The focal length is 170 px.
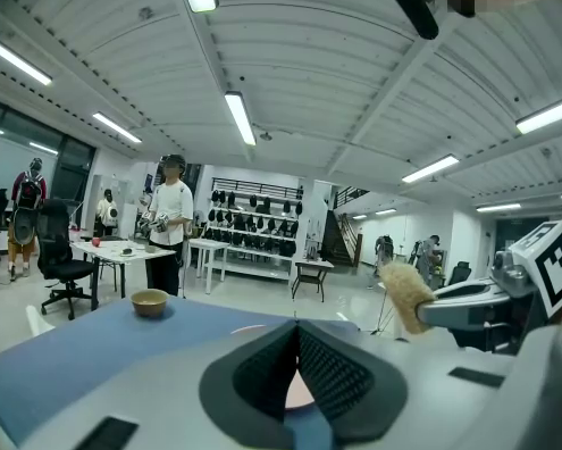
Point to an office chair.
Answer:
[64, 275]

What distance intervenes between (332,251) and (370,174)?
2.219 meters

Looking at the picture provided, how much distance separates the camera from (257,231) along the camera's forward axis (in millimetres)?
3505

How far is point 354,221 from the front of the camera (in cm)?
495.1

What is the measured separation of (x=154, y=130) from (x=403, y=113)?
14.269 feet

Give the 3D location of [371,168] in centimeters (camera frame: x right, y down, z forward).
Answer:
(198.6, -126.9, 342.8)

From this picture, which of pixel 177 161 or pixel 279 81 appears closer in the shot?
pixel 177 161

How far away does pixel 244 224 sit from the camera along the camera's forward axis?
3.494 meters

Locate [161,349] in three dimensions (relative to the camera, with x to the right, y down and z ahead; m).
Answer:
(-0.265, 0.265, 0.281)

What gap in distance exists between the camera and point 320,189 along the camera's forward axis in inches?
188.51

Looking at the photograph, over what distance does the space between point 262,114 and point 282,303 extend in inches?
115.12

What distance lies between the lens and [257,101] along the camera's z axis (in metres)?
2.152

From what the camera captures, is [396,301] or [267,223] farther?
[267,223]

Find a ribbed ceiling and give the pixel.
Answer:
[303,47]

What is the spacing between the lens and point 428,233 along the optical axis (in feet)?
12.197

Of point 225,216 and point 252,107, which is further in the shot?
point 225,216

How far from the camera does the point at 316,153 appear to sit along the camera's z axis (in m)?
3.373

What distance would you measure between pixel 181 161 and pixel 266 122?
5.567ft

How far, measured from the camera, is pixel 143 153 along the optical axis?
12.686 ft
